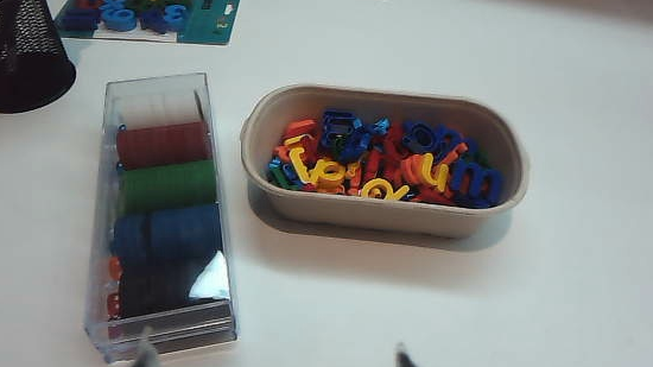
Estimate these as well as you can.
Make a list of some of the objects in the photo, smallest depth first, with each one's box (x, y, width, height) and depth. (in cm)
clear plastic box: [84, 74, 152, 288], 29.0 cm
blue poker chip stack: [112, 204, 110, 66], 31.9 cm
green poker chip stack: [118, 159, 98, 56], 35.0 cm
colorful plastic letter: [360, 178, 50, 22], 36.9 cm
colorful plastic letter: [419, 153, 30, 39], 37.4 cm
beige plastic container: [241, 86, 287, 152], 38.6 cm
colorful plastic letter: [289, 146, 24, 38], 39.0 cm
colorful plastic letter: [102, 8, 35, 23], 53.2 cm
colorful plastic letter: [164, 5, 24, 26], 54.2 cm

